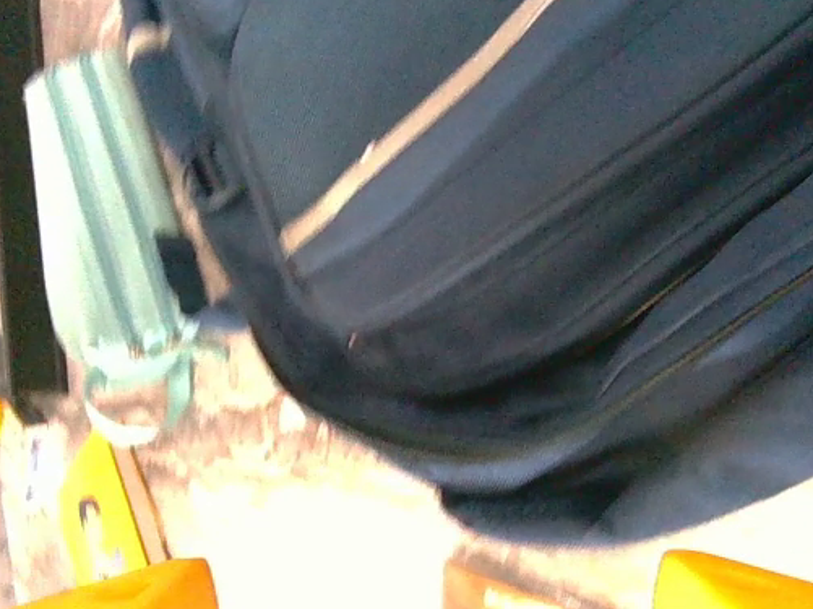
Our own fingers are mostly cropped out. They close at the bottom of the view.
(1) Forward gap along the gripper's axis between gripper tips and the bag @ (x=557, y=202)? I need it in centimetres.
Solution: 9.8 centimeters from the fingertips.
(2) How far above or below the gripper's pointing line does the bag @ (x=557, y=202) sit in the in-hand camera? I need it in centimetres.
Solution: Target offset 3.5 centimeters up.
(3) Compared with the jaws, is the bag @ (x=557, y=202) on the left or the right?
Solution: Should be right.
